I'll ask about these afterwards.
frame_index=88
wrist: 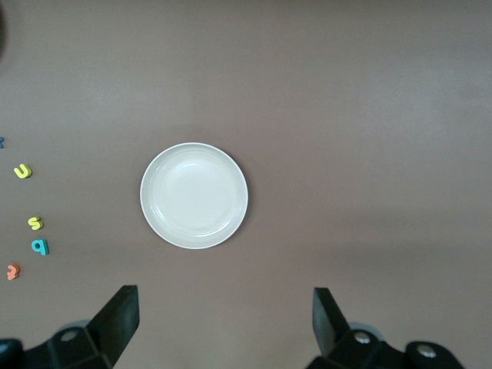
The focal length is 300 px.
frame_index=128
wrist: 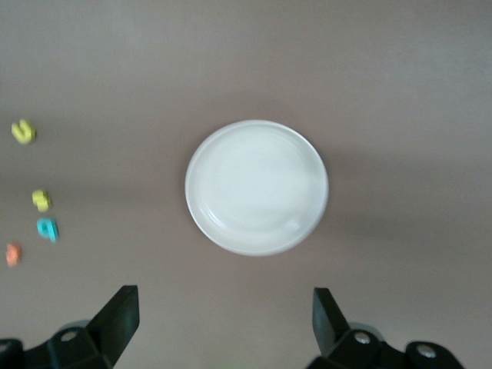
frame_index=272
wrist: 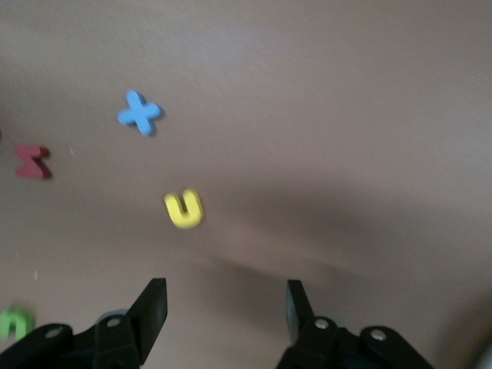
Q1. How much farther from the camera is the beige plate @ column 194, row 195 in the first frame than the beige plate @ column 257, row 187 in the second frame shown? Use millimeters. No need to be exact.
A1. 130mm.

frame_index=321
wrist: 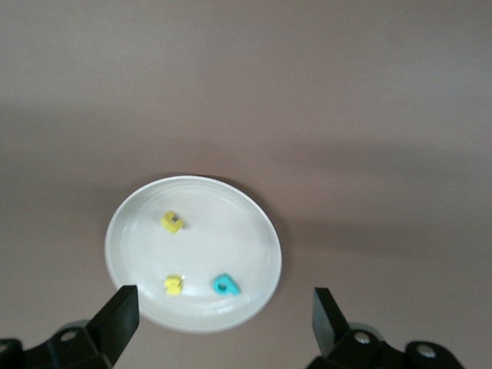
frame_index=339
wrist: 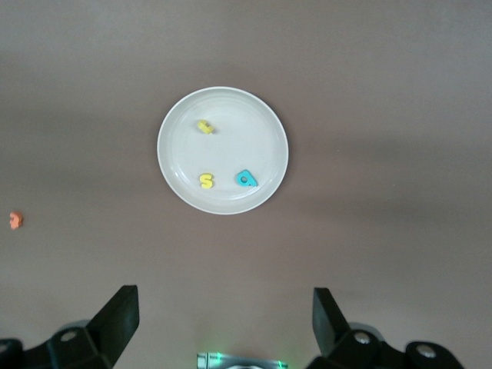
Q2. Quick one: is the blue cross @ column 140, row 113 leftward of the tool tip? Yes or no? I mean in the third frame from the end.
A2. Yes.

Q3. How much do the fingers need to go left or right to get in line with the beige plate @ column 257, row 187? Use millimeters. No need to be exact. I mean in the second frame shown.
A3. 27mm right.

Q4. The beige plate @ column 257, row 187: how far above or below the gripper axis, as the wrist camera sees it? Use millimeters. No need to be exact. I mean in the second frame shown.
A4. 26mm up.

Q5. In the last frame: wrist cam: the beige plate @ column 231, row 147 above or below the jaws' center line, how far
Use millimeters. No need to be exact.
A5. 84mm up.

